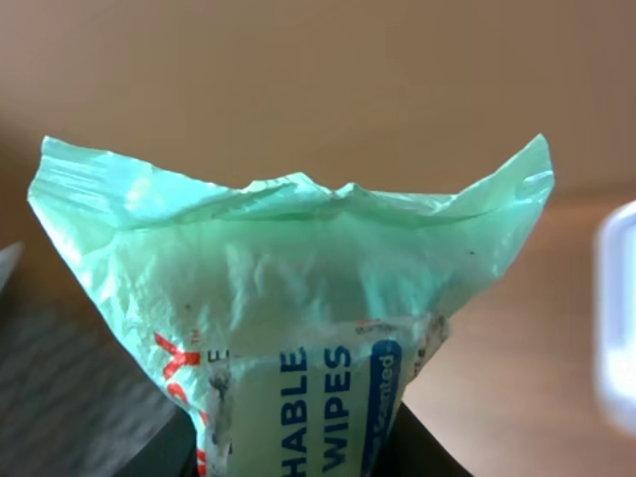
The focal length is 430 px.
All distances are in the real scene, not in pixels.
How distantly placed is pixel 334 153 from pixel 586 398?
268 millimetres

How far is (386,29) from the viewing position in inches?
10.81

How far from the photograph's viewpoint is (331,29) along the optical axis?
285 millimetres

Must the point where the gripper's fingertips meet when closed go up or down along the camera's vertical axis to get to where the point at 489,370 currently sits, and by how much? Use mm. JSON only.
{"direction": "down", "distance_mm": 67}

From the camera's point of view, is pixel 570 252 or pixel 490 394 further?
pixel 570 252

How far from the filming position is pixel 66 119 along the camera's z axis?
486 millimetres

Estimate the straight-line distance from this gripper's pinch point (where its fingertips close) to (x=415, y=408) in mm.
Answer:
292

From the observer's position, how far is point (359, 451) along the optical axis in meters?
0.065

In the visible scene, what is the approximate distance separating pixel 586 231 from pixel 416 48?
0.675 ft

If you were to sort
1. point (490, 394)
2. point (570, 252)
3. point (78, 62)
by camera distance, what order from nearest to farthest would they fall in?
point (490, 394) → point (570, 252) → point (78, 62)

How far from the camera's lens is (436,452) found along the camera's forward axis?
6.2cm

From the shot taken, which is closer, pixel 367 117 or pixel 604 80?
pixel 604 80

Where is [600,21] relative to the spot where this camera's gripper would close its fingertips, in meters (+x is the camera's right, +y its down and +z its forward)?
(0.156, -0.151, 0.141)

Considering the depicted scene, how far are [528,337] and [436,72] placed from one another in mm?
209

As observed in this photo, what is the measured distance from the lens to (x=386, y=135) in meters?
0.358

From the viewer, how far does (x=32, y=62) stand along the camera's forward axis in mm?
410

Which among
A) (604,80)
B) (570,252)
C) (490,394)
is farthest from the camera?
(570,252)

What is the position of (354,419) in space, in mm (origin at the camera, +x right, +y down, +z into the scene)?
(5, 27, 64)

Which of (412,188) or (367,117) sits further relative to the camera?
(412,188)

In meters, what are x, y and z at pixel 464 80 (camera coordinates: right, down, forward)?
(0.098, -0.106, 0.291)

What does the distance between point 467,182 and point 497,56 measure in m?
0.129

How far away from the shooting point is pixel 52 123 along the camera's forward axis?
0.499 meters

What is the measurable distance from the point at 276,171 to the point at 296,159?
0.120 ft

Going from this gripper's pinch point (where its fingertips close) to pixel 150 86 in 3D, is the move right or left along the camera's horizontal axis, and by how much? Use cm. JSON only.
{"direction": "left", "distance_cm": 15.0}

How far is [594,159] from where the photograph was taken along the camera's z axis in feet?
1.041

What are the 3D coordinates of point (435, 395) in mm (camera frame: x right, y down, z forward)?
(94, 127, 351)
